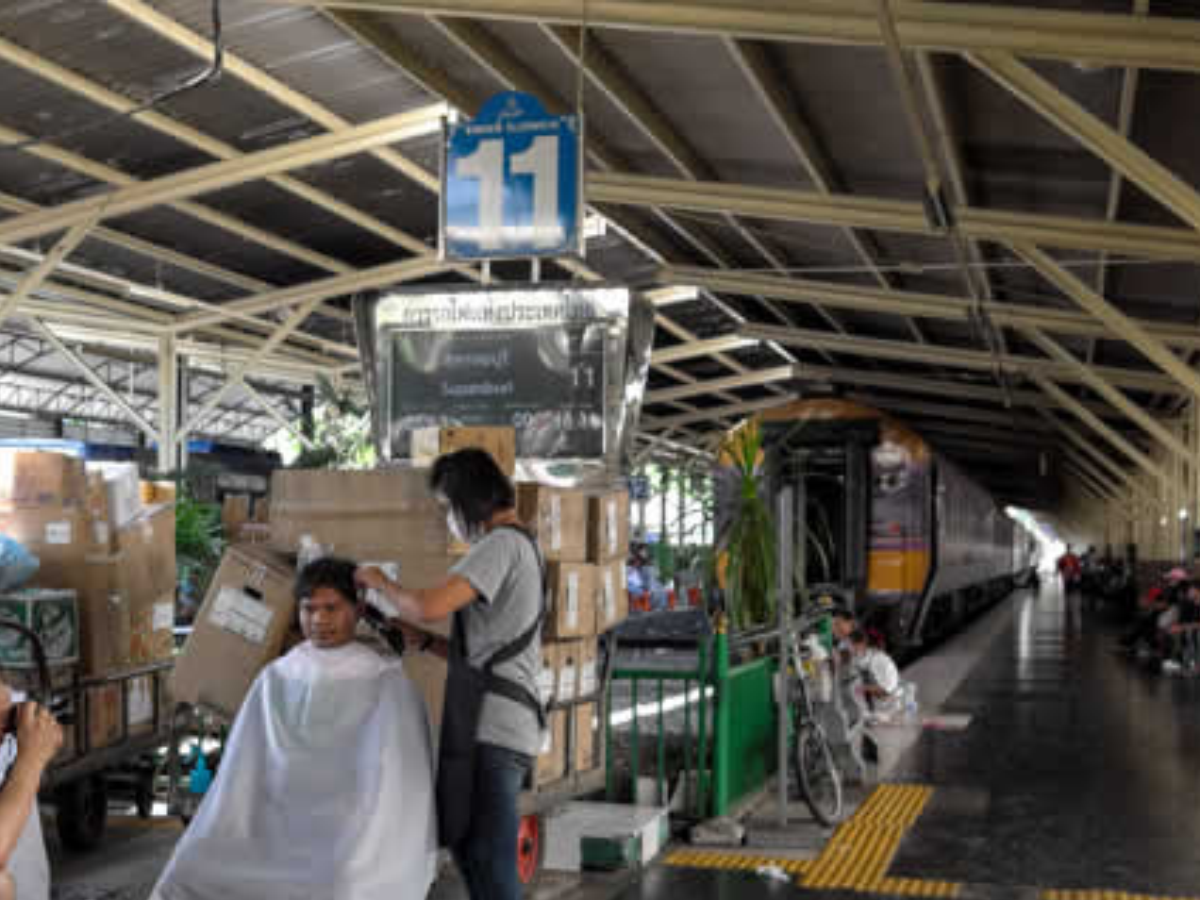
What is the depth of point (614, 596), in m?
5.643
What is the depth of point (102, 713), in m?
5.941
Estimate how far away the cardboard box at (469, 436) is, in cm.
523.0
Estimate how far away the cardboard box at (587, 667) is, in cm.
548.0
